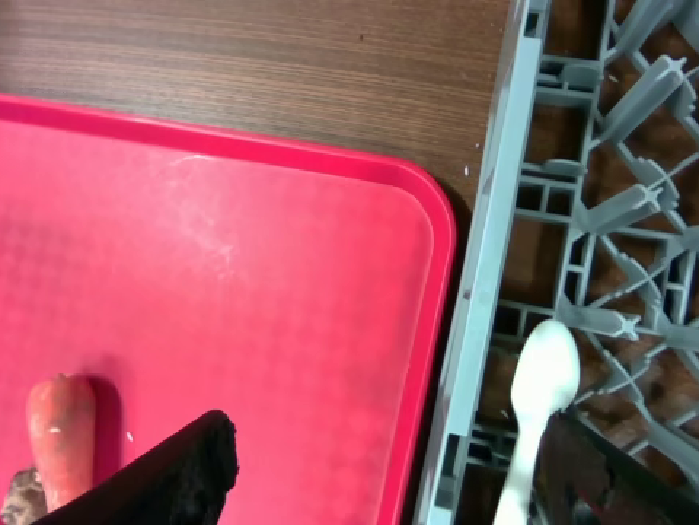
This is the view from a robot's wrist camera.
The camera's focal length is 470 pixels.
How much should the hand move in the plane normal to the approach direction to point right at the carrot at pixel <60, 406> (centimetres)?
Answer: Left 20.3 cm, down 13.1 cm
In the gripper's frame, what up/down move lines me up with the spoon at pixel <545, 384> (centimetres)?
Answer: Down 7.4 cm
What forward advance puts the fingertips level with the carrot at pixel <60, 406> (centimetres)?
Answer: About 15.3 cm
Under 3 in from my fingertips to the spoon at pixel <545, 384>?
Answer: No
